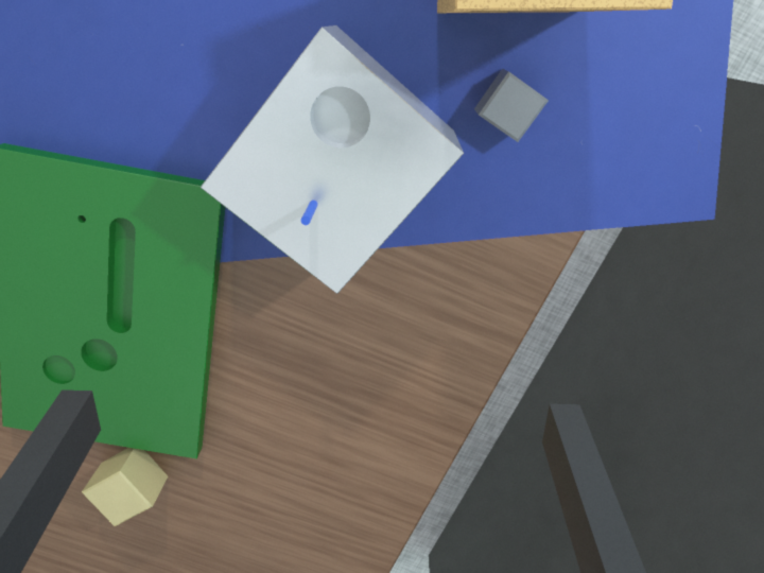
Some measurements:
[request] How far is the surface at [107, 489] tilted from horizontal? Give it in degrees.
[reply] Roughly 0°.
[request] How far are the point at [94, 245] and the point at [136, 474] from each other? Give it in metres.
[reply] Roughly 0.16m.
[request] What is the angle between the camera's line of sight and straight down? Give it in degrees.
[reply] Roughly 22°.
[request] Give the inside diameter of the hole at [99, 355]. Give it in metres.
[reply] Roughly 0.02m.
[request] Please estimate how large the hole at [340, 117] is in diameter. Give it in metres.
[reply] Roughly 0.03m.
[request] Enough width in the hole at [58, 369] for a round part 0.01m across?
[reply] Yes.
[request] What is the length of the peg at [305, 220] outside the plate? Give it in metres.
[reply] Roughly 0.03m.
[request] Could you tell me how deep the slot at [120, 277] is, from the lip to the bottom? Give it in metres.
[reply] Roughly 0.01m.
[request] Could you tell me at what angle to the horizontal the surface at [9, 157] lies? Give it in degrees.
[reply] Roughly 1°.
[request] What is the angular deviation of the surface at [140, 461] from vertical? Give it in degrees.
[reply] Roughly 0°.
